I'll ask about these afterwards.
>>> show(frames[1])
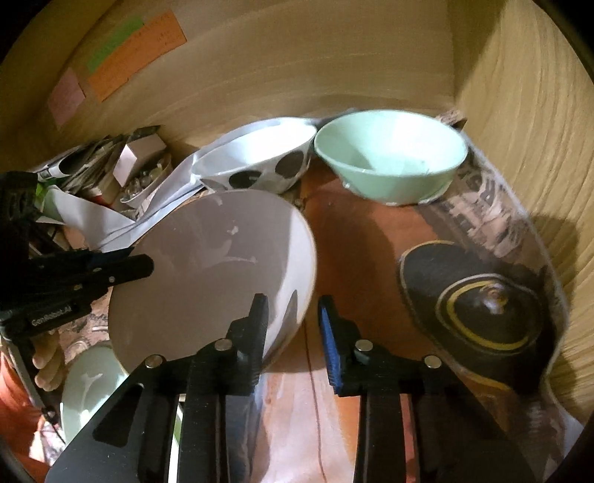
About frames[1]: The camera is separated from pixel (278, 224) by 15.7 centimetres.
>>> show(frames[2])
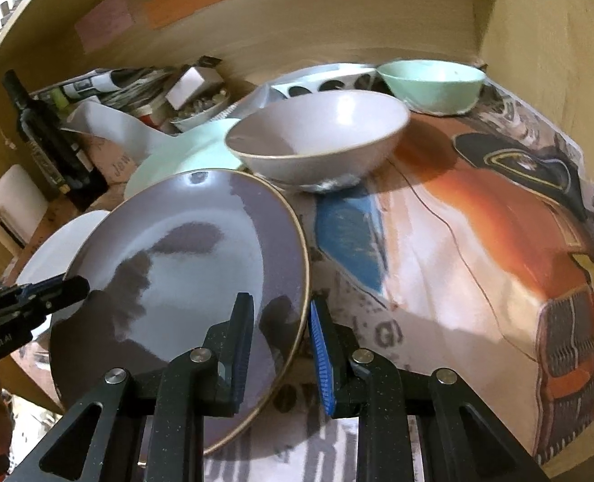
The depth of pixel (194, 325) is 15.2 centimetres.
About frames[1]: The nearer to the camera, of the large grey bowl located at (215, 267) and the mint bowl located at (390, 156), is the large grey bowl.
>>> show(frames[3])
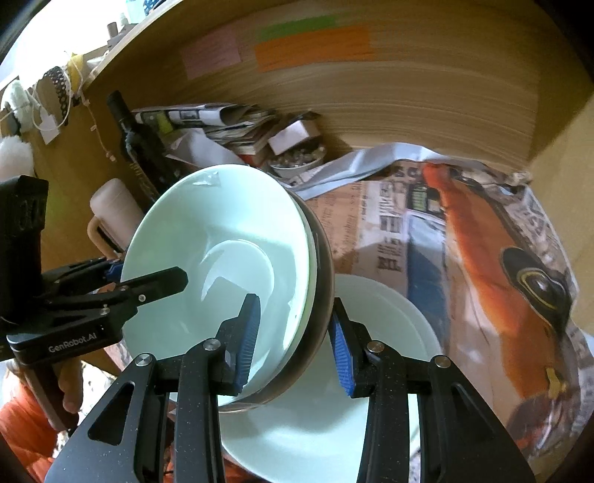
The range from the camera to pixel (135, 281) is 12.3 centimetres.
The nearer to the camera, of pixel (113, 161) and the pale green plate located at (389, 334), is the pale green plate located at (389, 334).
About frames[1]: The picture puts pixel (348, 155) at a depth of 22.1 centimetres.
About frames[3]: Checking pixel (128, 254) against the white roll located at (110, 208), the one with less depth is pixel (128, 254).
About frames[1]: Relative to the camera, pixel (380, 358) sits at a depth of 6.8 centimetres.
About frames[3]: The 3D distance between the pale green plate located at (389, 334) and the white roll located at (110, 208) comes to 44.2 centimetres.
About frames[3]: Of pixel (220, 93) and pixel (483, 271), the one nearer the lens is pixel (483, 271).
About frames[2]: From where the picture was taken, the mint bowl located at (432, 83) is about 23.0 centimetres away.
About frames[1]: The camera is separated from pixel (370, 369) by 6.4 centimetres.
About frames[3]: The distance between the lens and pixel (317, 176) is 36.0 centimetres.
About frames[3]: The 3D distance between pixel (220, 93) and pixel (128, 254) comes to 41.1 centimetres.
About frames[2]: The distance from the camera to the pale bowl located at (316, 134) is 27.3 centimetres.
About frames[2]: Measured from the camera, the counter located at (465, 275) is 13.7 centimetres away.
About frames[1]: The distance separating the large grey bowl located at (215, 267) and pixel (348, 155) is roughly 17.1 centimetres.
